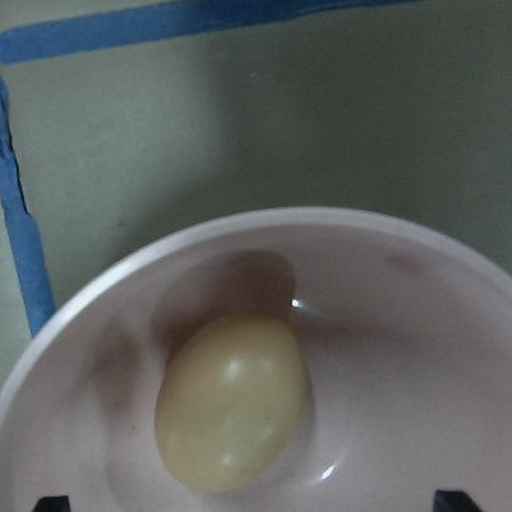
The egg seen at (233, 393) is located 3 centimeters from the end effector's fingertips.
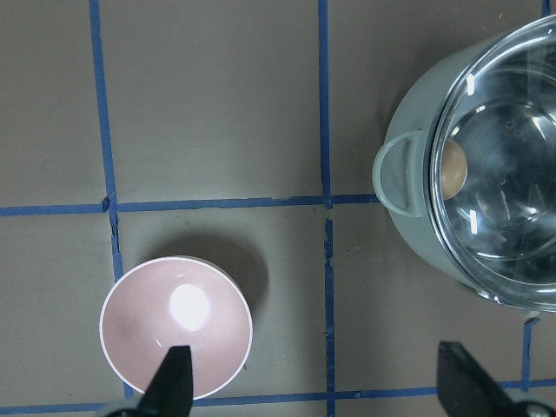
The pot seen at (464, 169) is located 29 centimeters from the end effector's fingertips.
